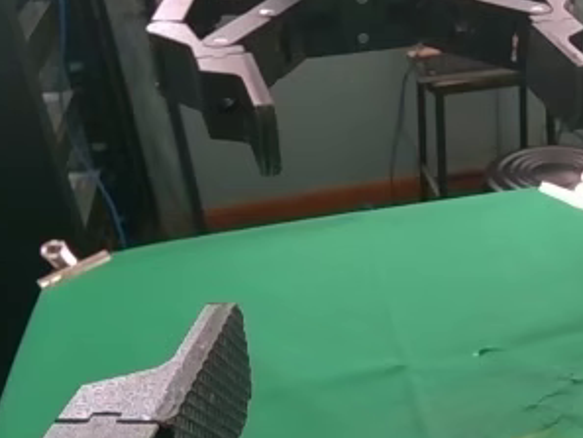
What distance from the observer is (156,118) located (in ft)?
8.062

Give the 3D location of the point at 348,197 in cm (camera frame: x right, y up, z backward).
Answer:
(18.2, 6.5, -265.8)

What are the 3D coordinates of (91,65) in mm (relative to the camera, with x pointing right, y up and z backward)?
(-493, 387, -2372)

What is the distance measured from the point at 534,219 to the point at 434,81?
4.346 feet

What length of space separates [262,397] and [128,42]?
1.791 m

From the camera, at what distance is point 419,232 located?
898 millimetres

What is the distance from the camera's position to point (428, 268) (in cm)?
83.9

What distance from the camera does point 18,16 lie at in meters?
1.834

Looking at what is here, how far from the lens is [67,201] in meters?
1.895

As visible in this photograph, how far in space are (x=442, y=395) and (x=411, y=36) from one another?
403 mm

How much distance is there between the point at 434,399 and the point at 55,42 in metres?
1.778

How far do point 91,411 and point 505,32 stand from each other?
229 mm

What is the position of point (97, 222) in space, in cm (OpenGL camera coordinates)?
(-46.0, -1.4, -224.1)

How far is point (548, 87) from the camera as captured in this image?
0.934 ft

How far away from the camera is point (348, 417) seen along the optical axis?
667 mm

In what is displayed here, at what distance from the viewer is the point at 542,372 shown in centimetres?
67.2

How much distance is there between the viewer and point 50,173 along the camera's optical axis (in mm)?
1868

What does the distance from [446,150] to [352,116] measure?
296 mm
